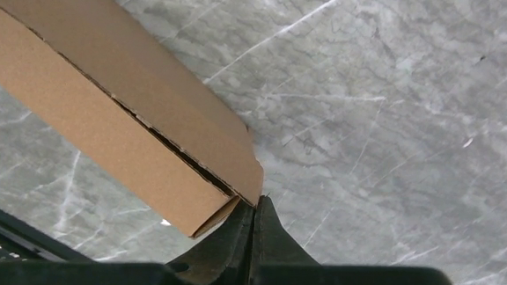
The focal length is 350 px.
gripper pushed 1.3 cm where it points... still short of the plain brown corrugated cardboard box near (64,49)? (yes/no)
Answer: yes
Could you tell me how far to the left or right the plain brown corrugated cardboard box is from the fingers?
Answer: left 6.7 cm
